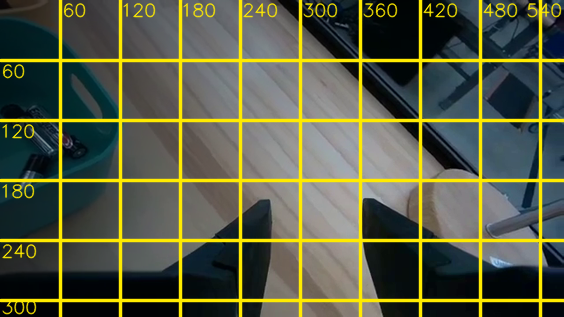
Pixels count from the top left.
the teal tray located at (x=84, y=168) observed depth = 0.13 m
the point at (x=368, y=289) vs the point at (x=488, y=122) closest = The point at (x=368, y=289)
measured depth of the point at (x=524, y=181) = 2.24 m
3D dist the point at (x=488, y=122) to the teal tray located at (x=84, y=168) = 3.07 m
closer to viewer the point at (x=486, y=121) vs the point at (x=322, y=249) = The point at (x=322, y=249)
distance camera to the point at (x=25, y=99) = 0.18 m
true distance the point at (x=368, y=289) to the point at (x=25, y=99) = 0.27 m
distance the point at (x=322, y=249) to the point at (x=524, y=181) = 2.73 m
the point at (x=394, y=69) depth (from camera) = 2.25 m
